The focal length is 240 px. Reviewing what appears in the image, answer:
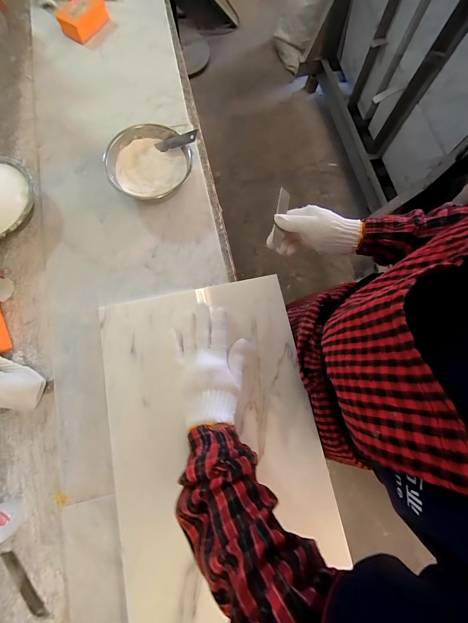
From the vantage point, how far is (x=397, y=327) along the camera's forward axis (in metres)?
0.171

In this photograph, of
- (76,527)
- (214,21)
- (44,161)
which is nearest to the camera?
(76,527)

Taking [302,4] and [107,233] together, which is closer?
[107,233]

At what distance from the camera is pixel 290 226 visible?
389mm

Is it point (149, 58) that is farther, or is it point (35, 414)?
point (149, 58)

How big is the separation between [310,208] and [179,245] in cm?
23.2

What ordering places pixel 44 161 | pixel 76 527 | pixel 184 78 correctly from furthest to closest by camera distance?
pixel 184 78 > pixel 44 161 > pixel 76 527

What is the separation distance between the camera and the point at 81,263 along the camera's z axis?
40.1 cm

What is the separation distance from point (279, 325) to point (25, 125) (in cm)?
64.3

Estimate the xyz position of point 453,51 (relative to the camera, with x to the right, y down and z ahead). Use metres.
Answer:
(0.702, -0.839, 0.752)

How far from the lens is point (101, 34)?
48.5cm

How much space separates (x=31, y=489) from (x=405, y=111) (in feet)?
5.266

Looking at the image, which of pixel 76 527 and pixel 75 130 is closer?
pixel 76 527

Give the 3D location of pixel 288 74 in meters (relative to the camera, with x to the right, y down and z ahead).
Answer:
(0.344, -1.538, 1.471)

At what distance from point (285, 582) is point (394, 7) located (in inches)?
62.14

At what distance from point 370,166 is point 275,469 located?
4.860ft

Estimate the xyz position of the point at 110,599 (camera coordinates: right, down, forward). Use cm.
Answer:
(-16.6, 38.0, 33.4)

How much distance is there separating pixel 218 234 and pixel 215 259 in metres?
0.053

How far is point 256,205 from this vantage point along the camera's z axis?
139.8cm

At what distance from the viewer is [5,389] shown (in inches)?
13.19

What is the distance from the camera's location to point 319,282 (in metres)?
1.279

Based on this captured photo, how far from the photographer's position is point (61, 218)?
413mm

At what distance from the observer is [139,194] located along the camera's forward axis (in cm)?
40.6
